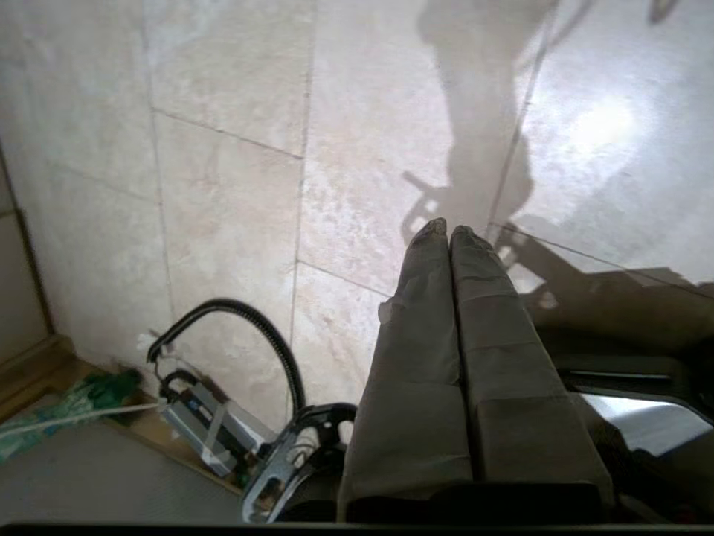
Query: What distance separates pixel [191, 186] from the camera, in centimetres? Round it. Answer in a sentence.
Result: The estimated depth of pixel [191, 186] from the camera is 103 centimetres.
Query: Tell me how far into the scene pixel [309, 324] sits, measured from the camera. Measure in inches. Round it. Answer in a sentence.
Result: Relative to the camera, pixel [309, 324] sits at a depth of 41 inches.
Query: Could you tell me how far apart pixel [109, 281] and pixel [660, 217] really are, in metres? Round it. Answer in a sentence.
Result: The direct distance between pixel [109, 281] and pixel [660, 217] works out to 1.28 metres.
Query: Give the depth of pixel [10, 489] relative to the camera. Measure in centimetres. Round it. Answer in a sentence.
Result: From the viewpoint of this photo, pixel [10, 489] is 122 centimetres away.
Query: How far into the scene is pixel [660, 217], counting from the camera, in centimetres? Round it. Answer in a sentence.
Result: The distance from the camera to pixel [660, 217] is 62 centimetres.
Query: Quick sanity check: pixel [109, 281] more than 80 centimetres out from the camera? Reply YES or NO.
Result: YES
